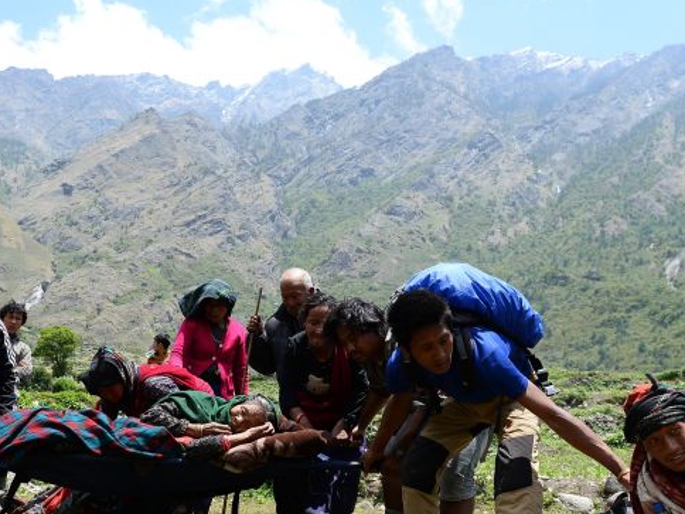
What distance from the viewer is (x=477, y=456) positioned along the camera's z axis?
5504 mm

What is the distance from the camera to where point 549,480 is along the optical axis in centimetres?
1087

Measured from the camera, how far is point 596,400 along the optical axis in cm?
3277

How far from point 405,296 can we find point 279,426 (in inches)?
66.7

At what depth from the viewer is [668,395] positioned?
4.21 m

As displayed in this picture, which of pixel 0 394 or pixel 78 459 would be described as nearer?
pixel 78 459

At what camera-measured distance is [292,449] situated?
17.7 ft

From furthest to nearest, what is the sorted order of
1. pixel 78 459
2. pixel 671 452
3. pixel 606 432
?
pixel 606 432, pixel 78 459, pixel 671 452

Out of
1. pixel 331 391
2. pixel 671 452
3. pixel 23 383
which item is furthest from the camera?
pixel 23 383

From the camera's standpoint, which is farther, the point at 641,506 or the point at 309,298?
the point at 309,298

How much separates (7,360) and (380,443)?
10.0 feet

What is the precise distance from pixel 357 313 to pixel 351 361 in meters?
0.82

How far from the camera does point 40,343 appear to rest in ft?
130

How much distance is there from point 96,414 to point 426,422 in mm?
2143

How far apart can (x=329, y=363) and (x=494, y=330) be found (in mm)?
1696

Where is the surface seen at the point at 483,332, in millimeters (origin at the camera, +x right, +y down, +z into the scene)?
(810, 445, 4998)

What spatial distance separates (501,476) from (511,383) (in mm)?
646

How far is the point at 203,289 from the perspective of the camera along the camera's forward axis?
271 inches

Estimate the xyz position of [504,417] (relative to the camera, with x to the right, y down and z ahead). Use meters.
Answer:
(0.97, 0.98, 5.19)

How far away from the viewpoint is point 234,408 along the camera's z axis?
18.4 ft

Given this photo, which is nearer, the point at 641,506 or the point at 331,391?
the point at 641,506

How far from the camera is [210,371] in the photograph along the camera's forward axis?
22.9ft

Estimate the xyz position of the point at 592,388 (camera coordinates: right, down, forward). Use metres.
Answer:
(11.34, 6.11, 39.83)
